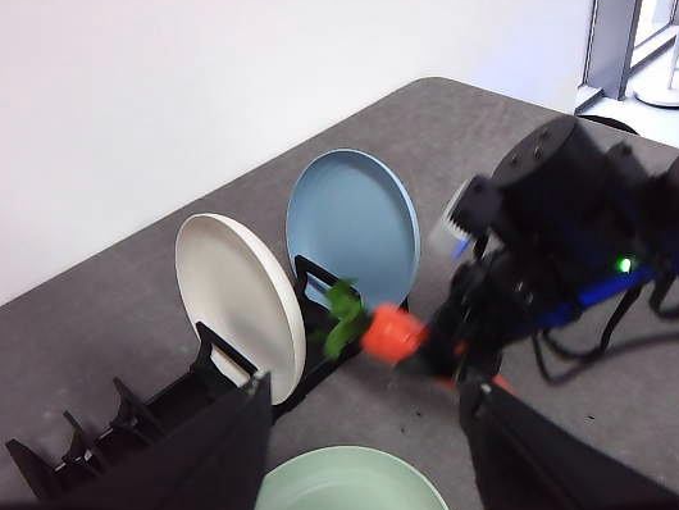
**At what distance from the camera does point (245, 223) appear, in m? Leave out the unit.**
0.876

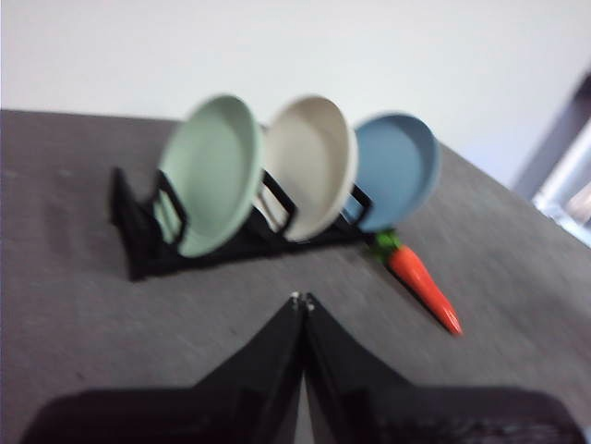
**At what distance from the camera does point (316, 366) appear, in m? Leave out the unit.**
0.097

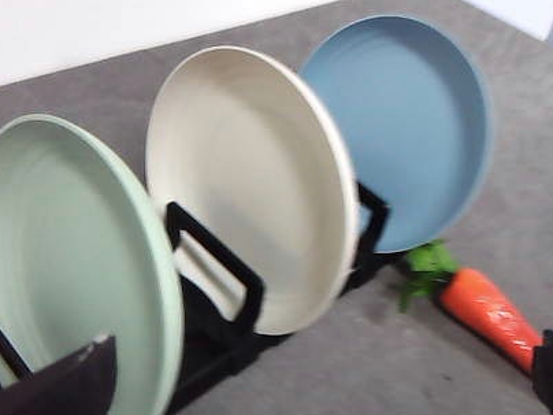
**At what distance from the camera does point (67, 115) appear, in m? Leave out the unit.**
0.681

